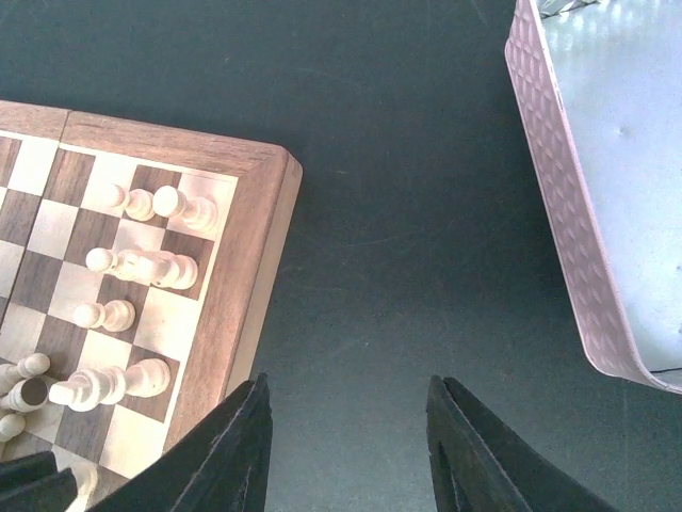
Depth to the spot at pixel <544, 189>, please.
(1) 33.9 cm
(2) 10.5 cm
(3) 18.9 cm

(3)

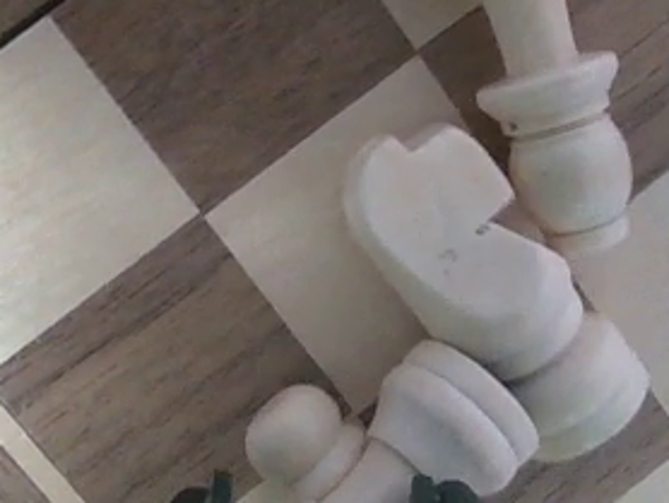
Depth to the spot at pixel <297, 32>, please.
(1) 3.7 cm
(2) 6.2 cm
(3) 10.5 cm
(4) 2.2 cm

(3)

